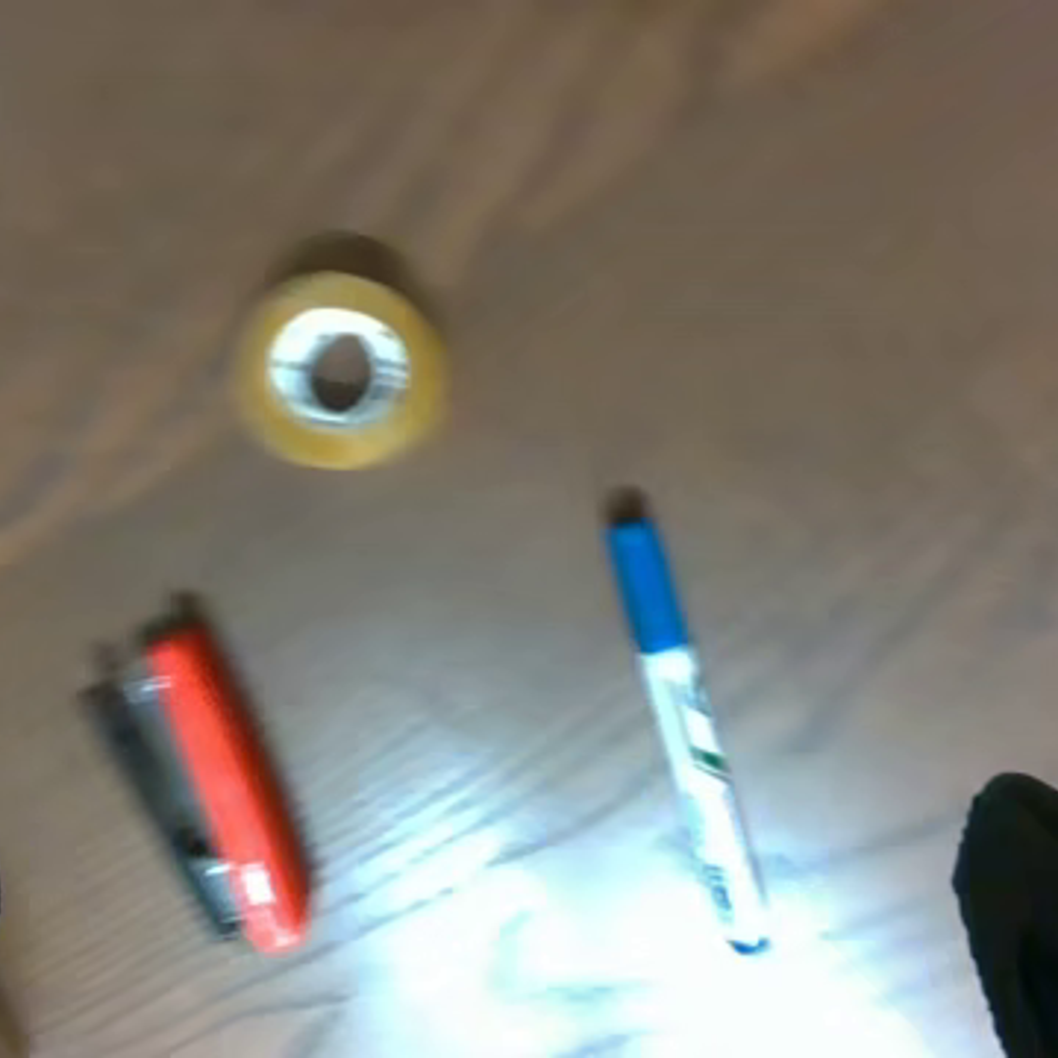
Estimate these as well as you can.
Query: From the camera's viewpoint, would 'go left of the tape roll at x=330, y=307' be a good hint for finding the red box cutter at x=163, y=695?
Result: yes
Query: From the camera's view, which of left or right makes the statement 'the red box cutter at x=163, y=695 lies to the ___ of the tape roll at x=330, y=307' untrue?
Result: right
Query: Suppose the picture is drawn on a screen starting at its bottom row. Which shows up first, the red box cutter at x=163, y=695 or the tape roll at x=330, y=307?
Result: the red box cutter
